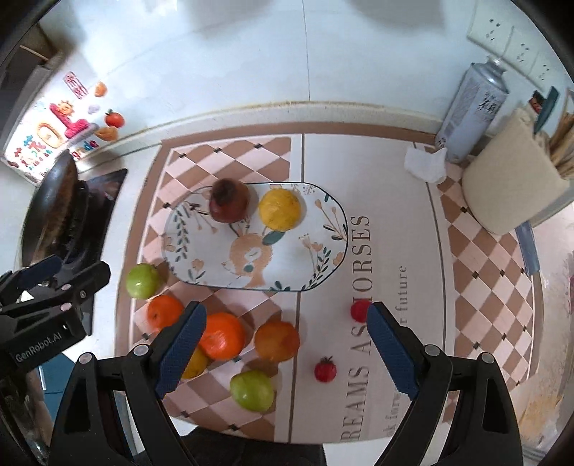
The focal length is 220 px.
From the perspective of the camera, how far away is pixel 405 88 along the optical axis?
28.7cm

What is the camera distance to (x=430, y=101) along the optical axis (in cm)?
29.7

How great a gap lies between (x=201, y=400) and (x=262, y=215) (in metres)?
0.296

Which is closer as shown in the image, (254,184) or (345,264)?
(345,264)

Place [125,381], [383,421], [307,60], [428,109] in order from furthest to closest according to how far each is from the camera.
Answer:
[428,109] > [307,60] > [383,421] > [125,381]

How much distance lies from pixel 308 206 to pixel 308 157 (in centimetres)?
10.6

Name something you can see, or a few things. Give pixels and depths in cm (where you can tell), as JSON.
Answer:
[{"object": "floral oval plate", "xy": [308, 251], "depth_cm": 30.7}, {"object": "dark brown fruit", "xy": [229, 200], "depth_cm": 27.9}, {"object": "green apple", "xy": [142, 281], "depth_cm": 28.1}, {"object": "cream container", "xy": [513, 186]}, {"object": "spray can", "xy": [473, 111]}, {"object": "yellow fruit", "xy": [280, 210], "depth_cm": 27.7}]

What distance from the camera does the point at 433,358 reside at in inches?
2.37

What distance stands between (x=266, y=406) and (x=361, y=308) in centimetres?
17.7

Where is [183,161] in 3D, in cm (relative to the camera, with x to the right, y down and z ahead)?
(-21.1, -17.0, 40.2)

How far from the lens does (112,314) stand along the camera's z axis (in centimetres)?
31.5

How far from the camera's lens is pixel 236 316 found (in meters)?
0.296

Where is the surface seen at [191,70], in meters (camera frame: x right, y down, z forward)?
(-0.167, -0.306, 0.275)

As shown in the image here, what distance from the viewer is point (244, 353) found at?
0.279m

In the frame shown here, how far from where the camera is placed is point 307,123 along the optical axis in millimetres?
395

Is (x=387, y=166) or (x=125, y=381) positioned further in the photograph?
(x=387, y=166)

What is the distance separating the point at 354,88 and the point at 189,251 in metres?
0.404

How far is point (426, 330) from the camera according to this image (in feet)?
0.845
